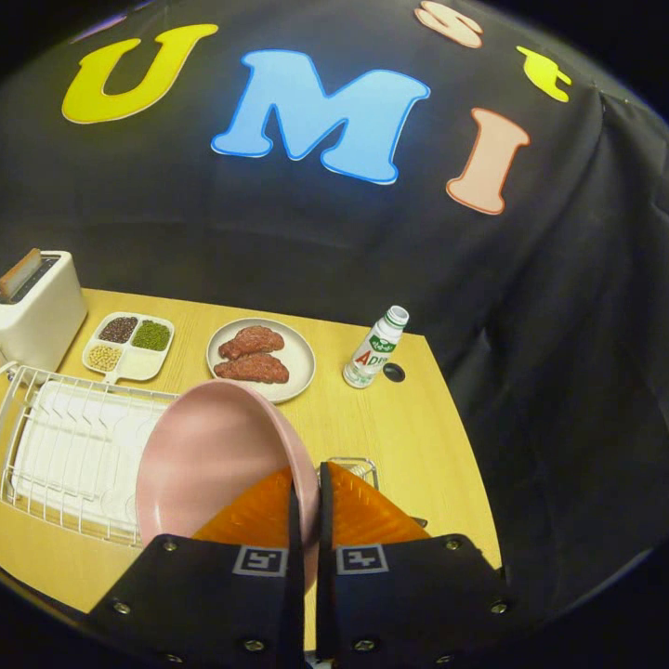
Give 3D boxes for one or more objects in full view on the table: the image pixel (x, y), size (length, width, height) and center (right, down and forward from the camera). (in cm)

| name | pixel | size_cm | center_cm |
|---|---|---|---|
| white bottle | [374, 350] | [5.2, 4.6, 18.5] | [6.2, 3.7, 51.2] |

